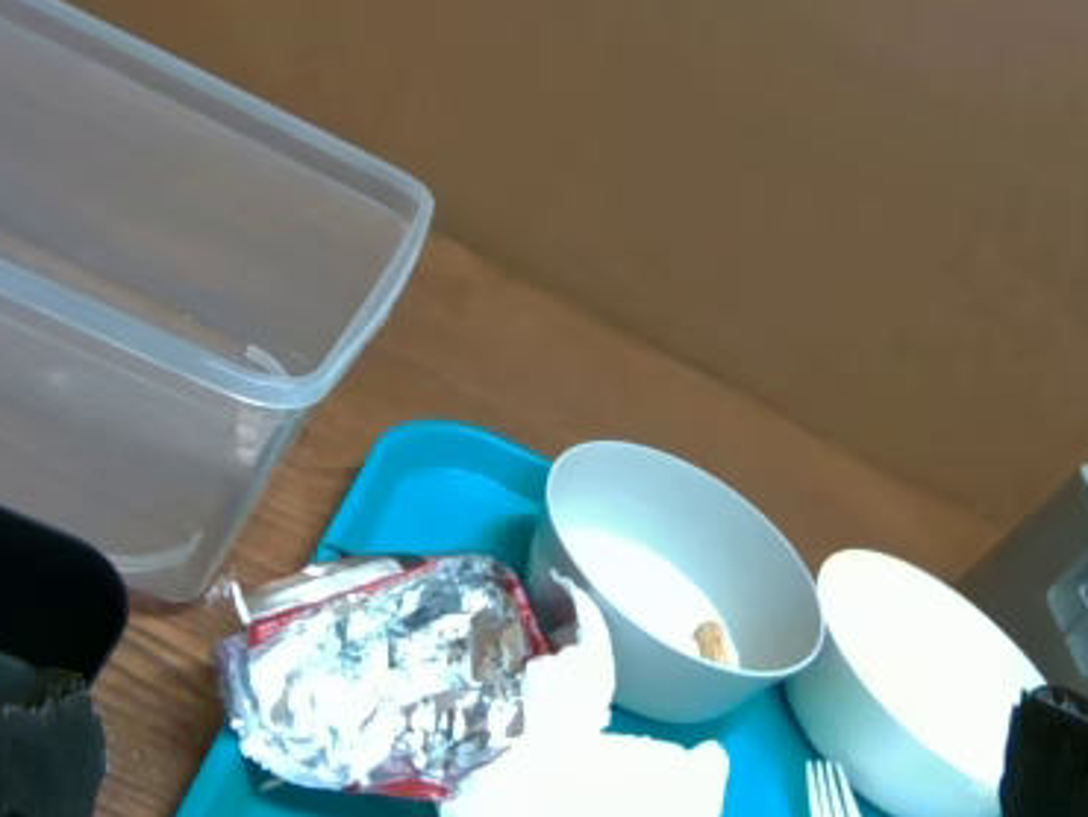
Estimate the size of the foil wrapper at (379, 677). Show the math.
Actual span ≈ 8.5 cm
Opposite edges: (222, 677), (519, 677)
Span in pixels = 519 − 222 = 297 px
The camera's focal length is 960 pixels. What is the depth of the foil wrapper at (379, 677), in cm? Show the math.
Depth = focal length × actual span / span in pixels = 960 × 8.5 / 297 = 27.5 cm
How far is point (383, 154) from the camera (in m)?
0.615
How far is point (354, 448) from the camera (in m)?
0.402
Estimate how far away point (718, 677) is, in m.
0.322
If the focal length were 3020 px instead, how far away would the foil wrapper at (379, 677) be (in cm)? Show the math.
Depth = focal length × actual span / span in pixels = 3020 × 8.5 / 297 = 86.4 cm
